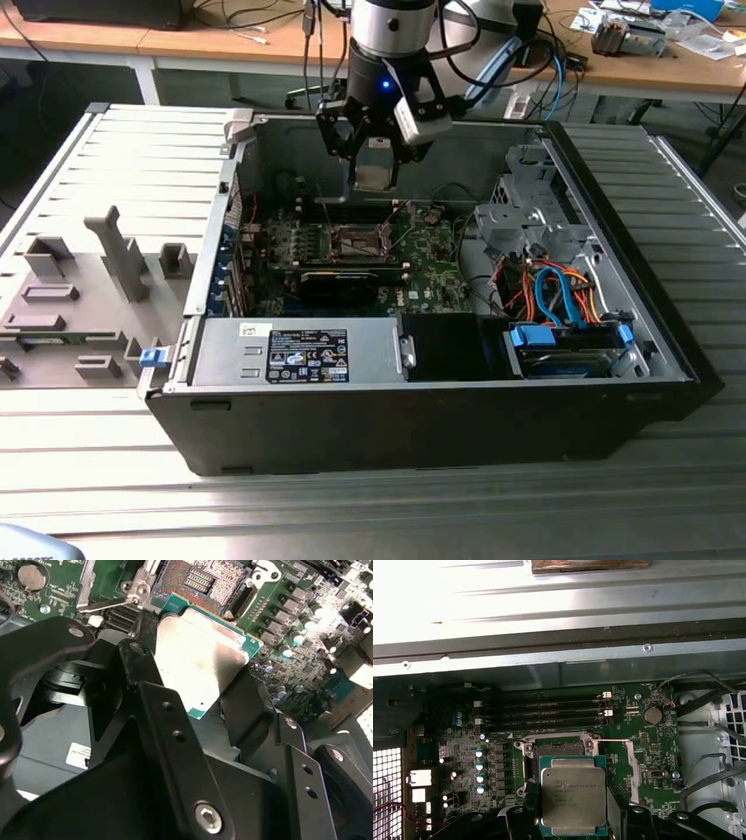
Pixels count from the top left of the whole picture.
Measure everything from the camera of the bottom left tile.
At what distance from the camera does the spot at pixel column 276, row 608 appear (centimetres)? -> 25.8 centimetres
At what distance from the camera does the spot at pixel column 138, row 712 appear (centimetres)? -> 8.8 centimetres
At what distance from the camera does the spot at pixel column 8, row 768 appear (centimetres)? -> 6.3 centimetres
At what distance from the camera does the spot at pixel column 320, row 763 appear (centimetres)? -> 11.5 centimetres
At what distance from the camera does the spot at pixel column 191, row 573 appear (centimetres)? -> 23.9 centimetres
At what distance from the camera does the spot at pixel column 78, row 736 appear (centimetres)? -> 21.5 centimetres
